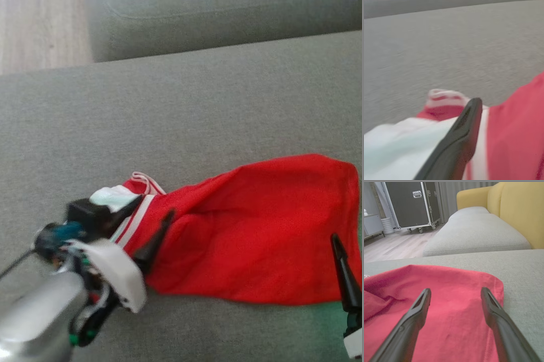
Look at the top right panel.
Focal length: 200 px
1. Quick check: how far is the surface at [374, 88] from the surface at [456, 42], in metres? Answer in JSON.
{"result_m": 0.110}
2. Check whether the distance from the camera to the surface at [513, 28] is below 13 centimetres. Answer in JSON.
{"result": false}
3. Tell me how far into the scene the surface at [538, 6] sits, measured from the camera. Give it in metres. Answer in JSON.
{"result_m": 0.384}
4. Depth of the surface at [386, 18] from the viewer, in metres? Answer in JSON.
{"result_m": 0.317}
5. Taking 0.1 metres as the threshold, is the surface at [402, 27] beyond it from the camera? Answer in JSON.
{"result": true}
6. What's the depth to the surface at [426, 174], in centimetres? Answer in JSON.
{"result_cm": 7.0}
